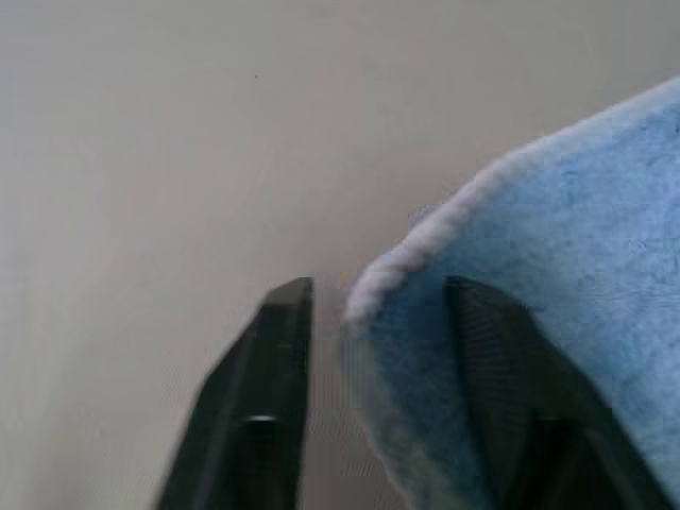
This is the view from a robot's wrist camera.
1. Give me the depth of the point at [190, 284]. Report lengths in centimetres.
11.4 centimeters.
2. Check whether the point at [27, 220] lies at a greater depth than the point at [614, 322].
Yes.
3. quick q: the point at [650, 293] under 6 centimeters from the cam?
No.
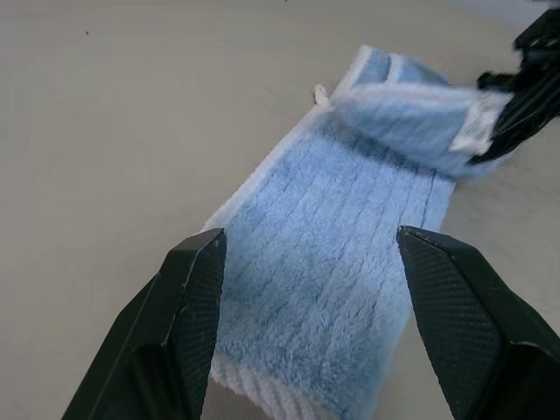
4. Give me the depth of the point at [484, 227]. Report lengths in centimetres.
19.3 centimeters.
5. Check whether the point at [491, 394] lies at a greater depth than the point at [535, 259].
No.
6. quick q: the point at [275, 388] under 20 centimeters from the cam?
Yes.
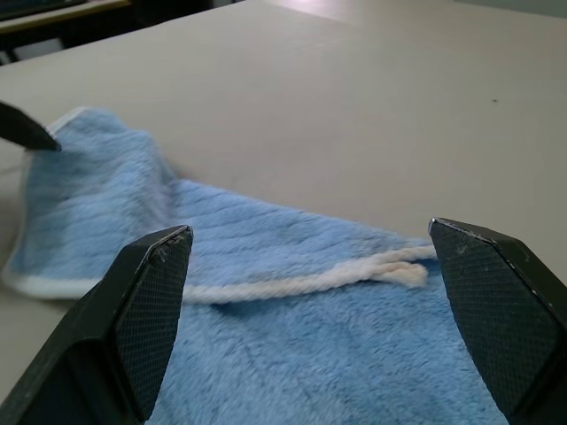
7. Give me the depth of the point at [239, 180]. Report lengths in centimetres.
23.8 centimeters.
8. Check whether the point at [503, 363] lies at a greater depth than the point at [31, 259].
No.
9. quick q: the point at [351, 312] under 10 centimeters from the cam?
No.
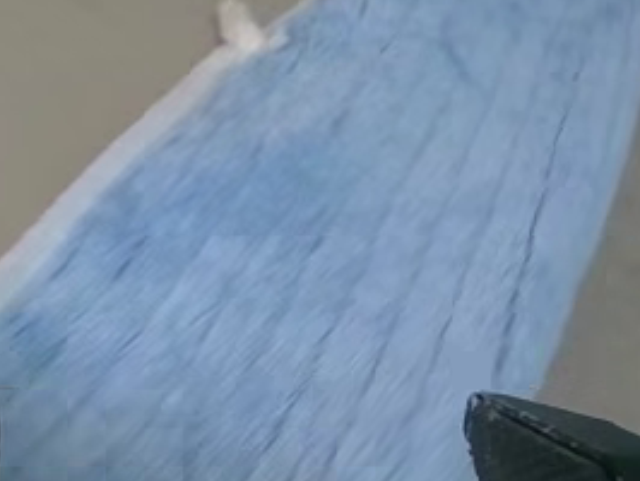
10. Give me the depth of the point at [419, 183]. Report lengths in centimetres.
19.9 centimeters.
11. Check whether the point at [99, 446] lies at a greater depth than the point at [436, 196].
No.
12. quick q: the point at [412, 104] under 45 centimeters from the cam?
Yes.
